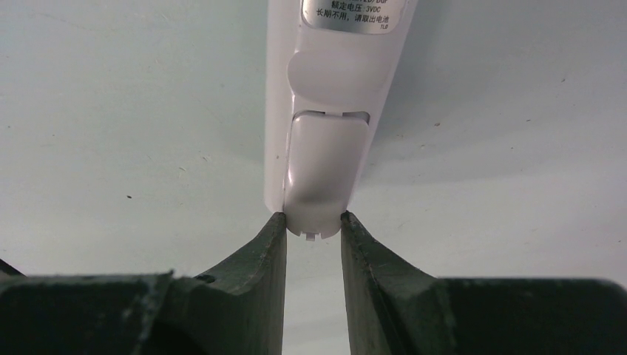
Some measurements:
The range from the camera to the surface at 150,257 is 20 centimetres.
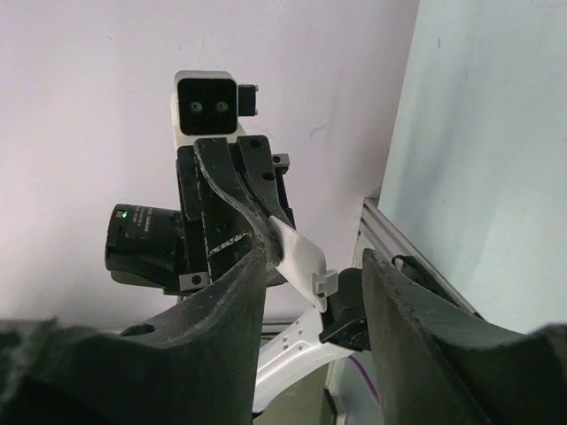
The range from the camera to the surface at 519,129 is 34 centimetres.
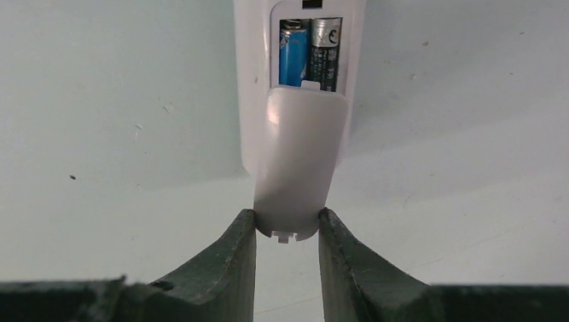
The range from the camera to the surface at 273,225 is 14 centimetres.
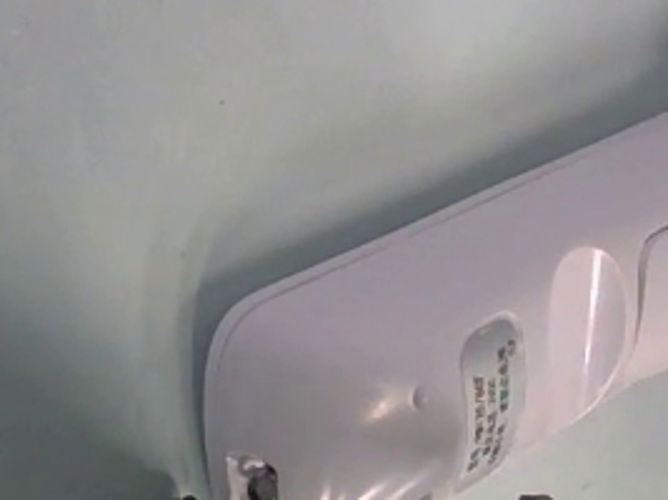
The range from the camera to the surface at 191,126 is 13 centimetres.
